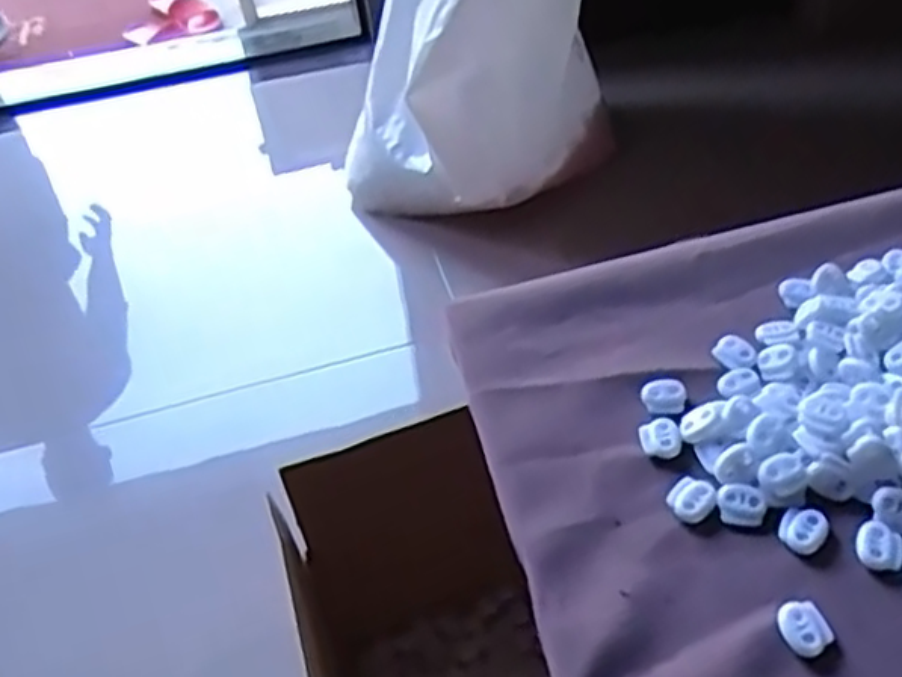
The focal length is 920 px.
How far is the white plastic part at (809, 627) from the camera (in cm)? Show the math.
Edge pixels: (785, 603), (820, 657)
True size ≈ 2.7 cm
Size in the image = √((820 - 785)² + (657 - 603)²) = 64 px
Depth = focal length · true size / size in the image = 920 · 2.7 / 64 = 38.8 cm
